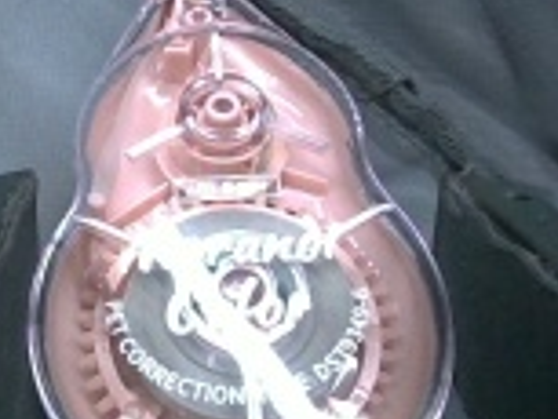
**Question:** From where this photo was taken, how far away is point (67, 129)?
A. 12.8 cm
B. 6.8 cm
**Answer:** A

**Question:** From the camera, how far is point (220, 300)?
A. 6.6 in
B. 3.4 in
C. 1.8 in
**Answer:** B

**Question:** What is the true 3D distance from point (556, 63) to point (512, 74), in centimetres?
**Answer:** 0.8 cm

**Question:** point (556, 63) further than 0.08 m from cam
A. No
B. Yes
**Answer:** B

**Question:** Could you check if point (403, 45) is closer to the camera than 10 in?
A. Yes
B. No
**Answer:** A

